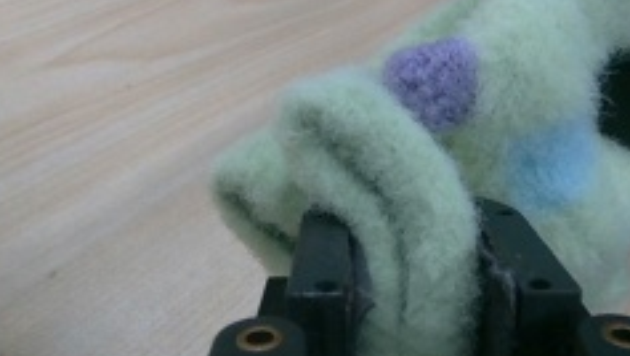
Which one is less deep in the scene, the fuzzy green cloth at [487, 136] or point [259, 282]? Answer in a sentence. Out of the fuzzy green cloth at [487, 136] and point [259, 282], closest to the camera is the fuzzy green cloth at [487, 136].
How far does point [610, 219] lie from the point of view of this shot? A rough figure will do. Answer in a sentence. The distance from the camera to point [610, 219] is 11 centimetres.
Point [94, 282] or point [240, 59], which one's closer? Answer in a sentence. Of point [240, 59] and point [94, 282], the lower depth value goes to point [94, 282].
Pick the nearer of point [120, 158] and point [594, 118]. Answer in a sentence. Comparing point [120, 158] and point [594, 118], the smaller distance from the camera belongs to point [594, 118].
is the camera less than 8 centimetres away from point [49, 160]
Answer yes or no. no
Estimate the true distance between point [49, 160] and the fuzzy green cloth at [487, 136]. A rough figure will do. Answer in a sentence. The fuzzy green cloth at [487, 136] lies at a distance from point [49, 160] of about 15 centimetres.
